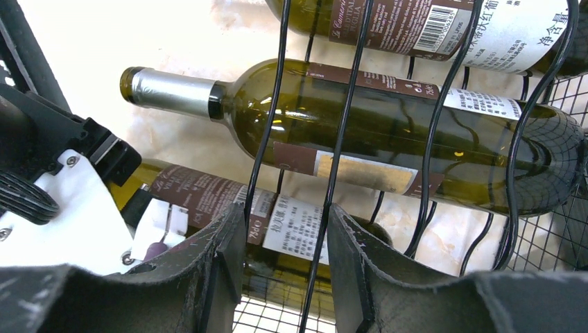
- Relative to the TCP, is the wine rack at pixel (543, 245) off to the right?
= Yep
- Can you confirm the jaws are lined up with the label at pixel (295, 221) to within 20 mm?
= Nope
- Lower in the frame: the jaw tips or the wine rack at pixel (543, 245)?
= The wine rack at pixel (543, 245)
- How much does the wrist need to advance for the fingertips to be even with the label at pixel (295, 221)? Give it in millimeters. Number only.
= 17
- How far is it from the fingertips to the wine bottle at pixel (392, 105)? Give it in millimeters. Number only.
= 88
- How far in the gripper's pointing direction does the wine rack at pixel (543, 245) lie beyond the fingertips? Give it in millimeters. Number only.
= 23
